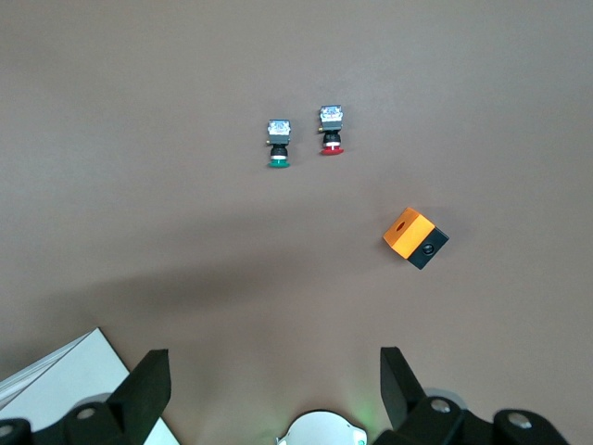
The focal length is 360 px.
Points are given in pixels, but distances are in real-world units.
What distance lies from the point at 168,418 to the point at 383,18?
880mm

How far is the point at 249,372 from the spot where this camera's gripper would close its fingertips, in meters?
0.624

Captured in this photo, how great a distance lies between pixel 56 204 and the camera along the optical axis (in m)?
0.668

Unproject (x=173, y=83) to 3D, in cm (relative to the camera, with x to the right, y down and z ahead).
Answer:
(-21.7, -24.2, 61.7)

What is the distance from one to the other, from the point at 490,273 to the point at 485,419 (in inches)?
12.73

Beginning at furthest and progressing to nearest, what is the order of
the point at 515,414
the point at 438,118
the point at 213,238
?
the point at 213,238
the point at 438,118
the point at 515,414

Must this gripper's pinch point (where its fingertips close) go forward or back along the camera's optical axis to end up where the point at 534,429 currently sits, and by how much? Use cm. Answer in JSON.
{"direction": "back", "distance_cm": 7.3}

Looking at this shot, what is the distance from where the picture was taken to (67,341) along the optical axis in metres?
0.723

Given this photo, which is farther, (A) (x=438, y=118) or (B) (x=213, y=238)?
(B) (x=213, y=238)

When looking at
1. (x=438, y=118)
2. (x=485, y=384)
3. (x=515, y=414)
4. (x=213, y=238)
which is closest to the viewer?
(x=515, y=414)

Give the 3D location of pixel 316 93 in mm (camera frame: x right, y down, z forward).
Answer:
(30, -225, 615)

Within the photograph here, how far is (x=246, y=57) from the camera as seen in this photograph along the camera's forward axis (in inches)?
23.81

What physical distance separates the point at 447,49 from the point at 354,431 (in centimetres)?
74.3

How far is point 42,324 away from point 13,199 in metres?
0.255

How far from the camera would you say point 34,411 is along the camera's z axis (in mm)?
516

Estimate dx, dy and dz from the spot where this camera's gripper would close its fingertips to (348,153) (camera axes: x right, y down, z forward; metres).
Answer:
(0.099, -0.184, 0.470)

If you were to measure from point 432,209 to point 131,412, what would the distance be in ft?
2.026

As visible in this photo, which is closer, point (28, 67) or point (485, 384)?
point (28, 67)

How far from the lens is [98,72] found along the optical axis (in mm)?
617

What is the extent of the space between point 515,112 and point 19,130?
2.877 ft

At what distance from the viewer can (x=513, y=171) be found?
63.2 cm

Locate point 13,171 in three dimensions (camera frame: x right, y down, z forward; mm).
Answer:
(-528, -98, 657)

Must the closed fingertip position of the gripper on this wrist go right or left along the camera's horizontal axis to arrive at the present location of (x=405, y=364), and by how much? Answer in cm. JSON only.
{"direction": "right", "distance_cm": 5.1}

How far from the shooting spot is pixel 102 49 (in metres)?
0.609

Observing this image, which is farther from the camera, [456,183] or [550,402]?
[550,402]

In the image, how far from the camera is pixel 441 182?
0.640m

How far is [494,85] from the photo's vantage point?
0.603 meters
